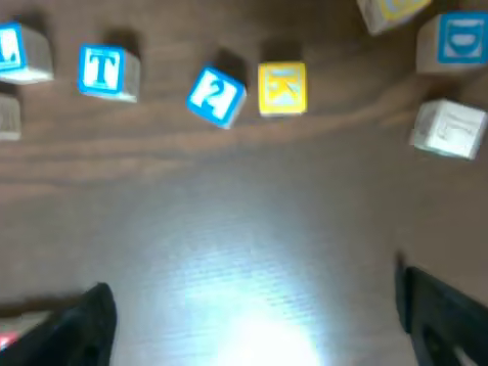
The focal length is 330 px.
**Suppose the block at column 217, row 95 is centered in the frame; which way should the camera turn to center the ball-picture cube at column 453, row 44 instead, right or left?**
right

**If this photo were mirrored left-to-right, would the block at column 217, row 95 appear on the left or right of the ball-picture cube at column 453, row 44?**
right

